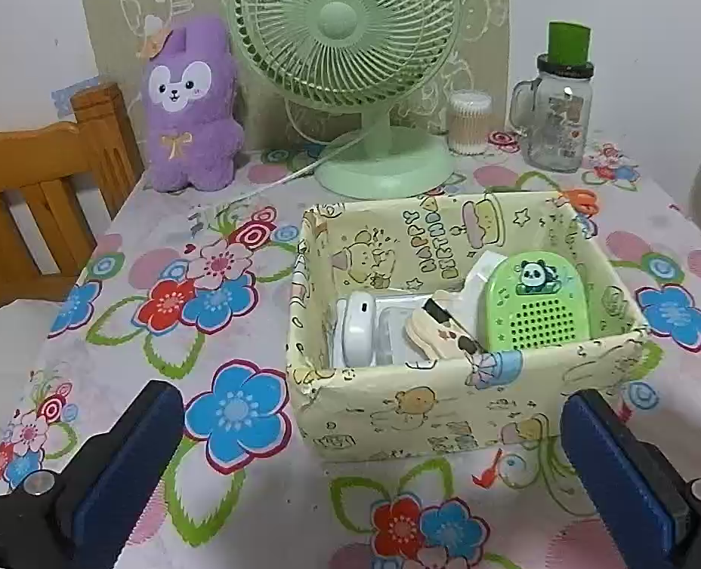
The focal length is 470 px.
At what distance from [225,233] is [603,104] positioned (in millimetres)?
599

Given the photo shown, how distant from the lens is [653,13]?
51.4 cm

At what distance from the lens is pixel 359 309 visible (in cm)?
31.3

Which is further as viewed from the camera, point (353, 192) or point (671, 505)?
point (353, 192)

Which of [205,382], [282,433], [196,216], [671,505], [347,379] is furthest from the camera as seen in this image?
[196,216]

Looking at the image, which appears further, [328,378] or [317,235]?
[317,235]

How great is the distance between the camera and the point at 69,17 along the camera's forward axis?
0.49 meters

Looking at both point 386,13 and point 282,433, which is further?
point 386,13

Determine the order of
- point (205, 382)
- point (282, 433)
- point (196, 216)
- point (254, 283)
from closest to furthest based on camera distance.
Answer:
1. point (282, 433)
2. point (205, 382)
3. point (254, 283)
4. point (196, 216)

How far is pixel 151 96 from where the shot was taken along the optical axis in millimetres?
515

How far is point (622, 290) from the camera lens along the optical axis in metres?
0.24

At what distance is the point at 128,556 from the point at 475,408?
0.23m

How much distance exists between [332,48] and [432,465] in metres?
0.34

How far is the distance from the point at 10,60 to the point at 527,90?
2.462 ft

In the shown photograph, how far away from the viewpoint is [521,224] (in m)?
0.33

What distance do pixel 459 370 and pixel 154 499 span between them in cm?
21.4

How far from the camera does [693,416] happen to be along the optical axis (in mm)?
263

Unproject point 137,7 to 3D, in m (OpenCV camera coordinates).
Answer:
(-0.294, -0.367, 0.496)

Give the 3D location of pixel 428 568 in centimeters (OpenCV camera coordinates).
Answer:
(4.2, 16.1, 22.4)

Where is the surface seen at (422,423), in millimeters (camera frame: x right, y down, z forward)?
(38, 75, 241)

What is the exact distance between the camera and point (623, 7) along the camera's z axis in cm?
51.2

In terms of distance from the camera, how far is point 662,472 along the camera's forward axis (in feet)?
0.23

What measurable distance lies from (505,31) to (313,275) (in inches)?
19.24
